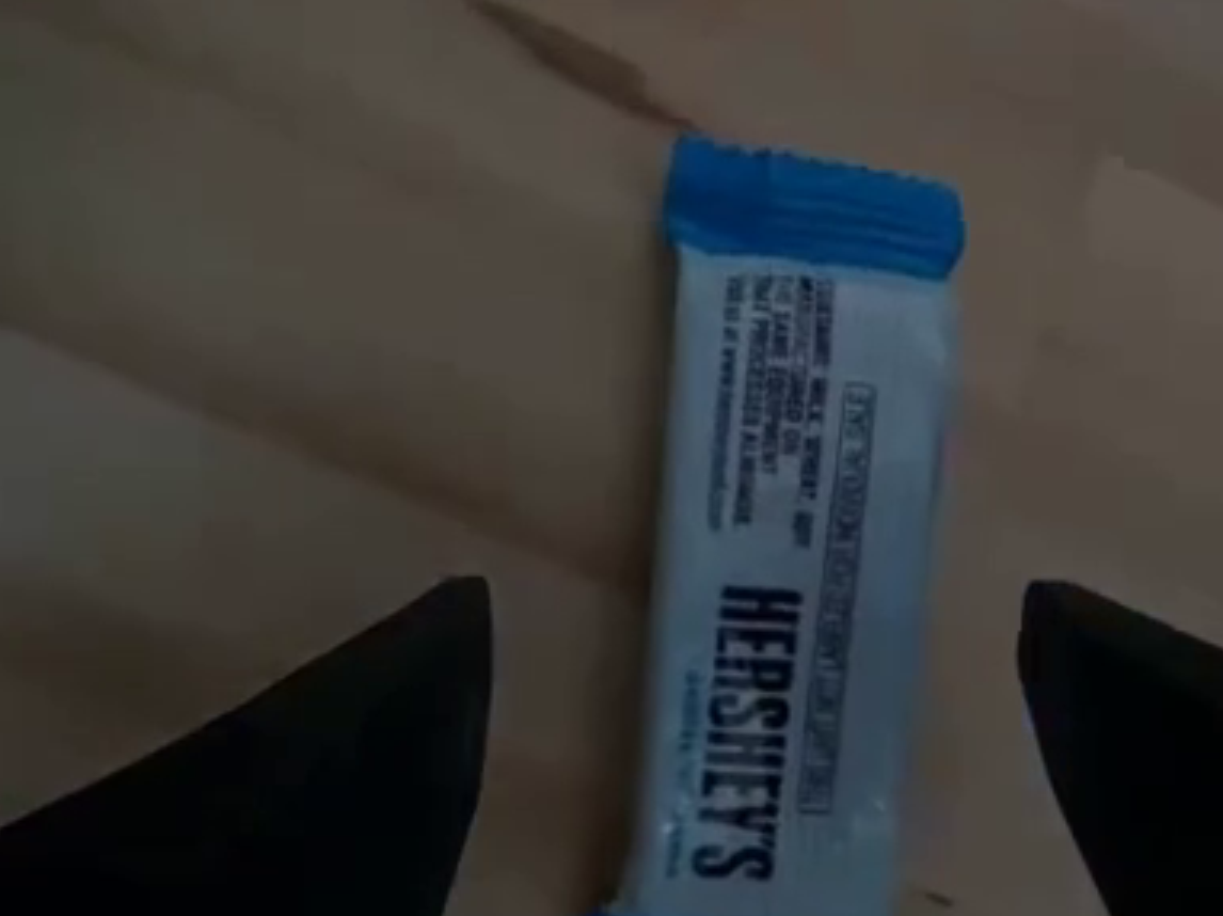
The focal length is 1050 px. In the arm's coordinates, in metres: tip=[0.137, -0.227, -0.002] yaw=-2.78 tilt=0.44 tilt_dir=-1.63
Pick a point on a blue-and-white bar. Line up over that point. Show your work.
Blue-and-white bar: pixel (795, 533)
Going straight down, the gripper lands at: (771, 621)
Gap right in the picture ≈ 0.003 m
Gap up in the picture ≈ 0.010 m
Picture right, in the arm's axes = (cos(yaw), sin(yaw)) = (cos(-2.78), sin(-2.78)) = (-0.935, -0.354)
Picture up, in the arm's axes = (-sin(yaw), cos(yaw)) = (0.354, -0.935)
Move = gap right × picture right + gap up × picture up = 0.003 × (-0.935, -0.354) + 0.010 × (0.354, -0.935) = (0.001, -0.010) m
Target = tip + move = (0.137, -0.227) + (0.001, -0.010) = (0.138, -0.237) m
Distance to move = √(0.001² + (-0.010)²) = 0.010 m
Lined up before the move (within 0.02 m)? 0.010 < 0.02, so yes
